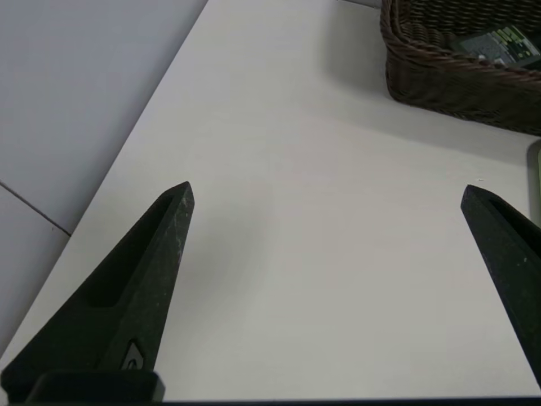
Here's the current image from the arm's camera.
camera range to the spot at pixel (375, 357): 28.7 centimetres
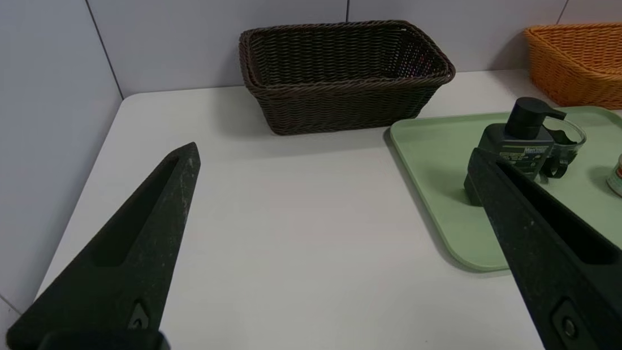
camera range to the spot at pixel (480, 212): 44.2 centimetres
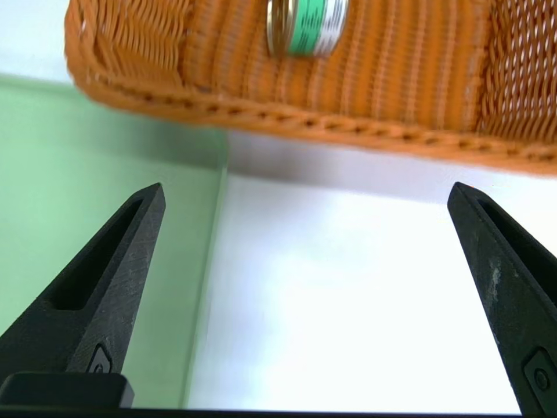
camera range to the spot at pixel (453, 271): 27.5 centimetres
